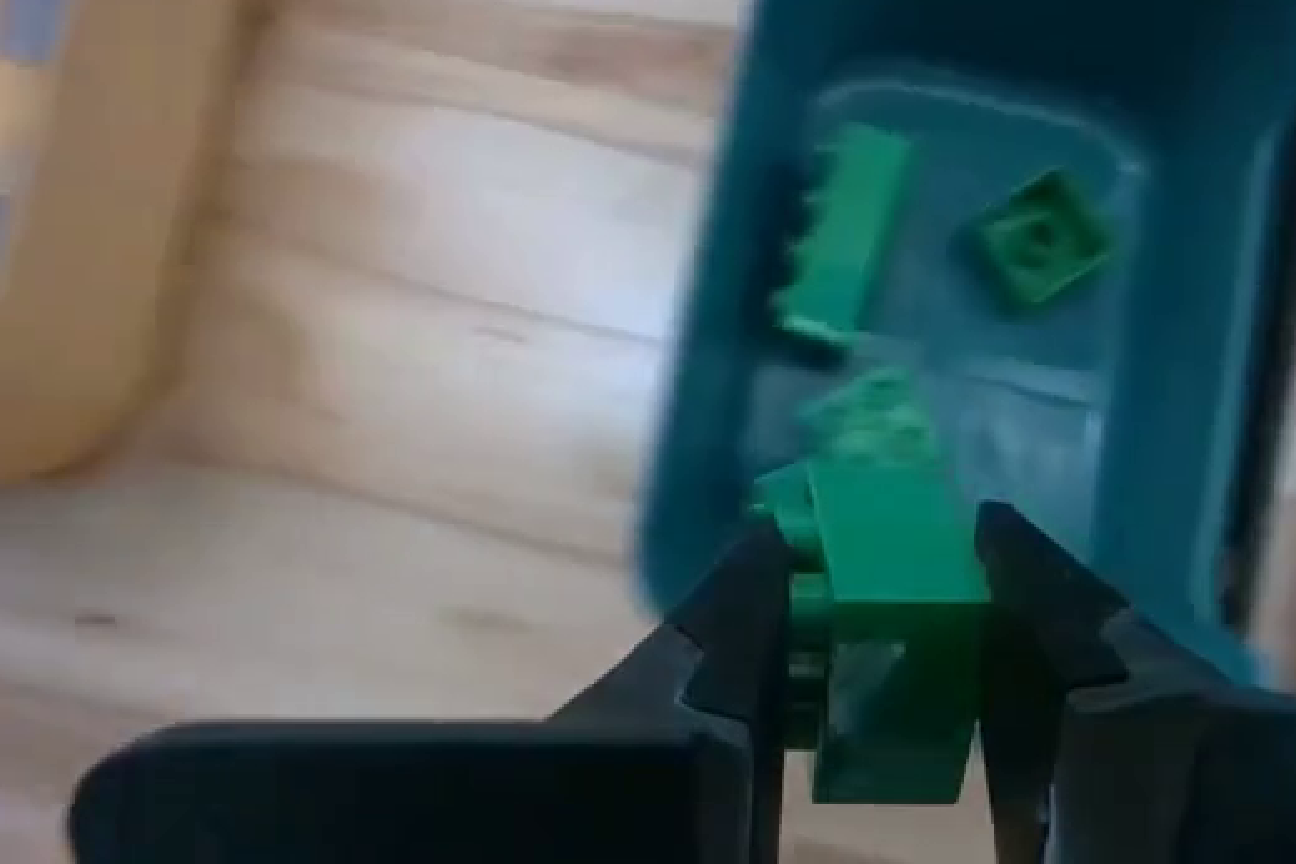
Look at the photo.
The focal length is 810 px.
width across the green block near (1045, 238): 3.5 cm
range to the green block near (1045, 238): 25.0 cm
